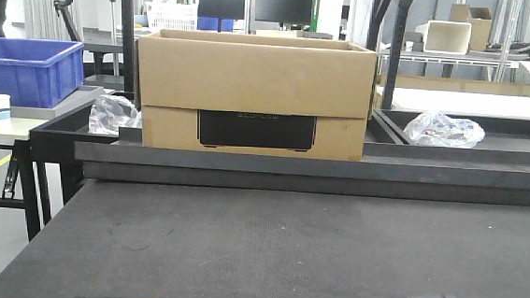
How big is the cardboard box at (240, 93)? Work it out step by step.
Actual size ≈ 45.1 cm
Opposite edges: (140, 87), (369, 102)
Size in pixels = √((369 − 140)² + (102 − 87)²) = 229 px
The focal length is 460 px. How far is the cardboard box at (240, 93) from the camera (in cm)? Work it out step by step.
Distance from the camera = focal length × actual size / size in pixels = 460 × 45.1 / 229 = 90.6 cm
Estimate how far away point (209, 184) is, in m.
0.961
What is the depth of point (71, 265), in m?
0.675
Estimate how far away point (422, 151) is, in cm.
120.4
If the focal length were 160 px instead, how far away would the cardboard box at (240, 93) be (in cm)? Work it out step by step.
Distance from the camera = focal length × actual size / size in pixels = 160 × 45.1 / 229 = 31.5 cm
